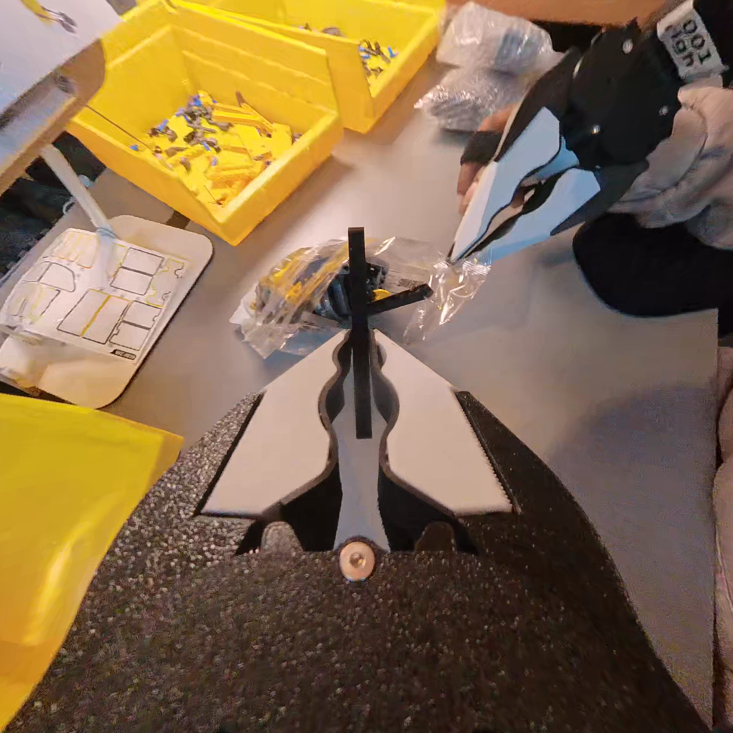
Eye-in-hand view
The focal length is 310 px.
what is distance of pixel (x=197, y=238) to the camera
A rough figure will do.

37 cm

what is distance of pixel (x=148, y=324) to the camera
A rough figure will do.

33 cm

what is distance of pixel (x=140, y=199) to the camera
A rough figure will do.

41 cm

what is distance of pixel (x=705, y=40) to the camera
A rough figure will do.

15 cm

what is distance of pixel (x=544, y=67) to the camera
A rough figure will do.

37 cm

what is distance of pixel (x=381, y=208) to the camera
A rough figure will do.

37 cm

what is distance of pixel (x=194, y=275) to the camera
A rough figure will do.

35 cm

